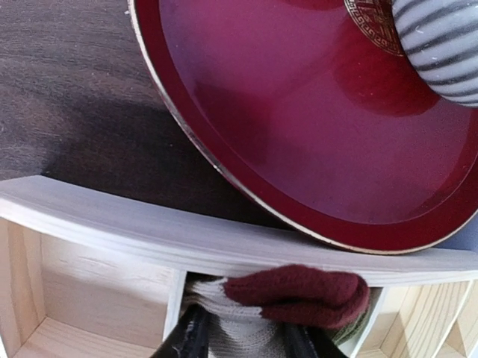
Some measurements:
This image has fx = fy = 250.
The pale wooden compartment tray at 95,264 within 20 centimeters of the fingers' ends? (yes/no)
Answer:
Yes
